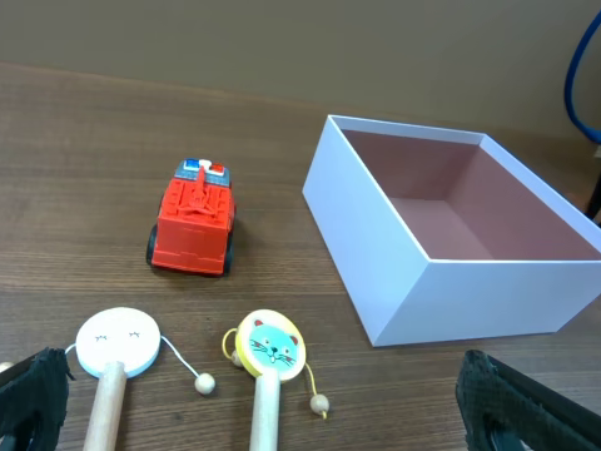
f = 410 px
### Longest visible extent of the red toy truck at (190, 244)? Tell me briefly.
That's around 8.2 cm.

### Jaw opening for the red toy truck at (190, 244)? Tell me briefly.
The red toy truck at (190, 244): about 5.0 cm.

### Depth to the red toy truck at (190, 244), please. Tell me briefly.
It's about 28.0 cm away.

